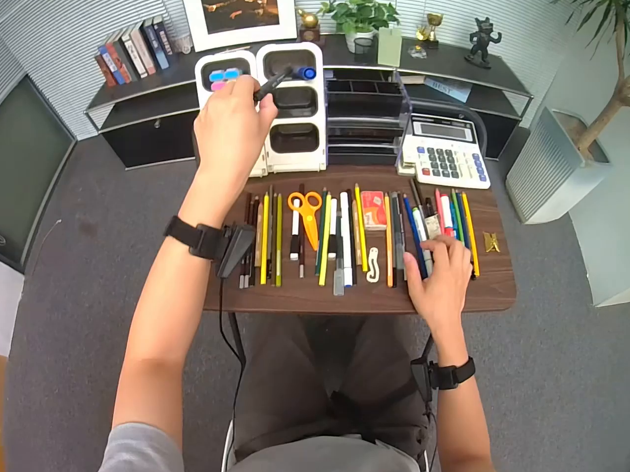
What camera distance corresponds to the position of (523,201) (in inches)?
49.56

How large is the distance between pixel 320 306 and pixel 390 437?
0.286m

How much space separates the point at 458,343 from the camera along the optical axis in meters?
0.384

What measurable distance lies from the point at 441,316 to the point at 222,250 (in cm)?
30.5

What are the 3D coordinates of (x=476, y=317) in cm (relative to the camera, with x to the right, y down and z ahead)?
(68.2, 32.0, 110.9)

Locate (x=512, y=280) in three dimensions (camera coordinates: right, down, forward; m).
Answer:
(0.350, 0.067, 0.449)

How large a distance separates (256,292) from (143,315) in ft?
0.634

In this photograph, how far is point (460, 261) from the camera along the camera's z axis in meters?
0.406

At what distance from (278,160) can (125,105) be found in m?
1.335

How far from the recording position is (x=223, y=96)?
28.2cm

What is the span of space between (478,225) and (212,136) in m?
0.456

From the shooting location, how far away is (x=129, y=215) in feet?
4.533

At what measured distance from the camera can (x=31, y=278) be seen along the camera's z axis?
1.224m

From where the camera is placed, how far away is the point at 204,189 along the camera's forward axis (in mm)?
302

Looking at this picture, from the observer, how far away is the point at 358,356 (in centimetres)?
60.7

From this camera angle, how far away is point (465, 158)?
0.544 m

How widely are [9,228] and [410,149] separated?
2020mm

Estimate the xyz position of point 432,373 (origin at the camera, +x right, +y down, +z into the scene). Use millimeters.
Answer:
(185, 204, 404)
